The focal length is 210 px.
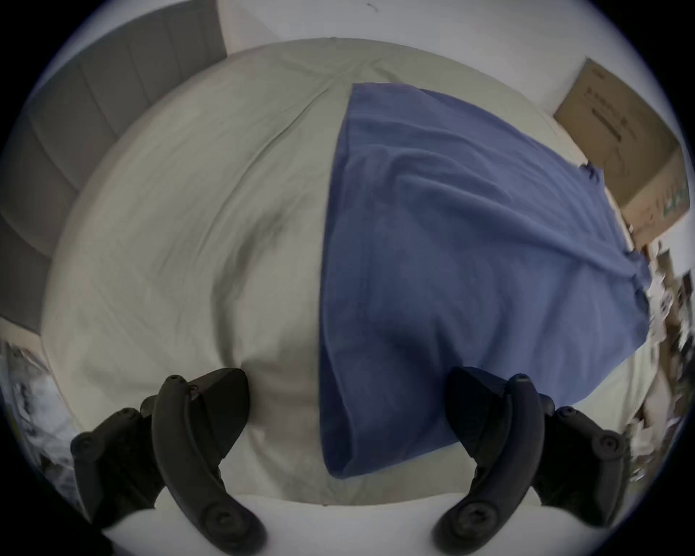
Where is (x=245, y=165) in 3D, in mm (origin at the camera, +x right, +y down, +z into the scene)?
(-63, -70, 105)

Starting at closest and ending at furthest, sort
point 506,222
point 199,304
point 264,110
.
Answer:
1. point 199,304
2. point 506,222
3. point 264,110

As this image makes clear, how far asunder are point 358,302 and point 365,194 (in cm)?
5.7

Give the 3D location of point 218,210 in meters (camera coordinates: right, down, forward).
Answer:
(-0.071, -0.037, 0.095)

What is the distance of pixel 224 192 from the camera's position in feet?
0.324

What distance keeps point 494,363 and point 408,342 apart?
58mm

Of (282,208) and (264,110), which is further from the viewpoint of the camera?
(264,110)

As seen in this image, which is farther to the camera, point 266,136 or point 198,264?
point 266,136

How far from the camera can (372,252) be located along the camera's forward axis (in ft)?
0.324

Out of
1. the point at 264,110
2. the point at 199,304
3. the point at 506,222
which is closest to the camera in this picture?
the point at 199,304

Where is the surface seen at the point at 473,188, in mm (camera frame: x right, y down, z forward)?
(82, -59, 110)

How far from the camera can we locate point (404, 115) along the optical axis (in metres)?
0.129

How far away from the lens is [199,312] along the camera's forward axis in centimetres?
8.1

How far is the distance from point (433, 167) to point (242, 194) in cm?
11.6

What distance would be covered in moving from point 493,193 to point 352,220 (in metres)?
0.101

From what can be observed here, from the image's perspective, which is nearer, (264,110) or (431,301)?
(431,301)

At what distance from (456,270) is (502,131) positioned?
197 mm

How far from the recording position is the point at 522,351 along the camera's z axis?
0.302ft

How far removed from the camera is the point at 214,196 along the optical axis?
9.8cm

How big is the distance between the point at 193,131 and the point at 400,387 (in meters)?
0.254

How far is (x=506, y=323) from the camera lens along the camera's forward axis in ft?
0.314

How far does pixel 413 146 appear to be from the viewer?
11.6 cm

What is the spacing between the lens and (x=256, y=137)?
114 millimetres
